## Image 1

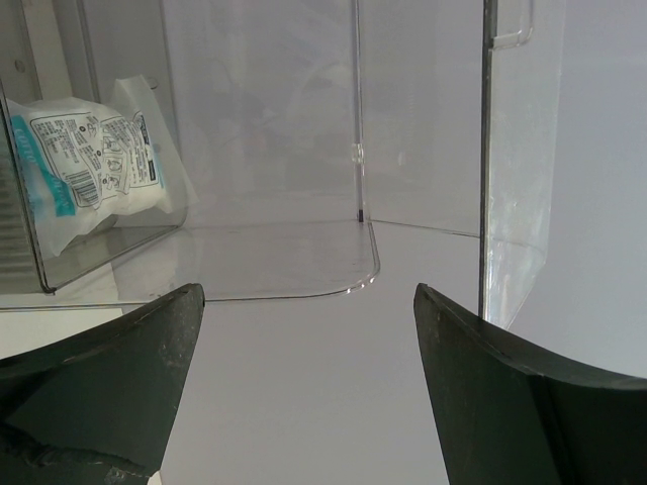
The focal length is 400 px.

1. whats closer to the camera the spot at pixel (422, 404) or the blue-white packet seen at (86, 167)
The blue-white packet seen at (86, 167)
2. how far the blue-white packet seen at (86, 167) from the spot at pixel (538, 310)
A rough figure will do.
Approx. 429 mm
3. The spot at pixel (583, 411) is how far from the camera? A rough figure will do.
Approx. 53 mm
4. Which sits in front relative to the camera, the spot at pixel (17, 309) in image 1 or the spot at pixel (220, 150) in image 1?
The spot at pixel (17, 309) in image 1
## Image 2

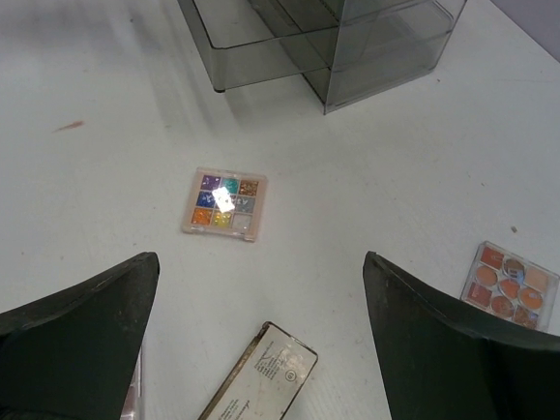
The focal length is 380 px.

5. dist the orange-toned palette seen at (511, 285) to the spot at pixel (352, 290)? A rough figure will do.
Approx. 143 mm
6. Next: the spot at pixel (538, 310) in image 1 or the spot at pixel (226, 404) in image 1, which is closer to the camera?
The spot at pixel (538, 310) in image 1
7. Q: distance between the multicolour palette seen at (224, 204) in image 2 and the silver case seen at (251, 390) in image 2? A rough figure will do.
Approx. 172 mm
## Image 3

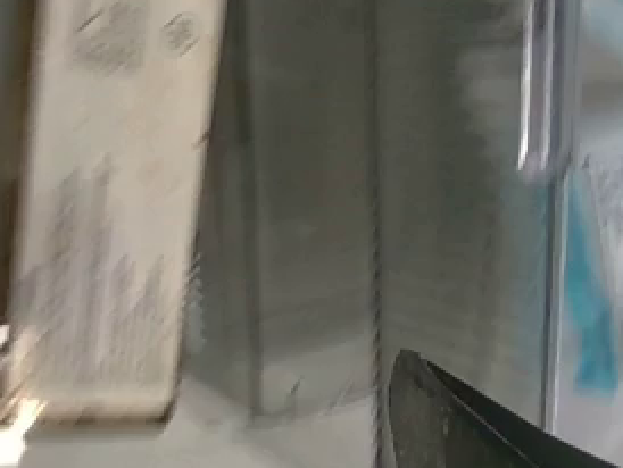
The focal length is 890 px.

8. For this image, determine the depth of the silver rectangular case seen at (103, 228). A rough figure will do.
Approx. 227 mm
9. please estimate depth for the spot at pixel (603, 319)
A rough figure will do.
Approx. 215 mm
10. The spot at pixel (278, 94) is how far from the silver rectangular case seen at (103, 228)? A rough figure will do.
Approx. 73 mm
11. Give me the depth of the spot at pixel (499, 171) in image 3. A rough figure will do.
Approx. 203 mm
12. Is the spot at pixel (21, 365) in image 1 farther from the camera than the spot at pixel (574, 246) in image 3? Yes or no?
No
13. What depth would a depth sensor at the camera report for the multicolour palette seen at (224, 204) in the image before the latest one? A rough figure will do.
Approx. 373 mm
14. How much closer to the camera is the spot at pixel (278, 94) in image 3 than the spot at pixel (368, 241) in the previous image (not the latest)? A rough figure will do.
92 mm
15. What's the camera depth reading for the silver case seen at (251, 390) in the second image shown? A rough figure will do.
Approx. 285 mm
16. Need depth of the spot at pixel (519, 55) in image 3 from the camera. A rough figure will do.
Approx. 195 mm
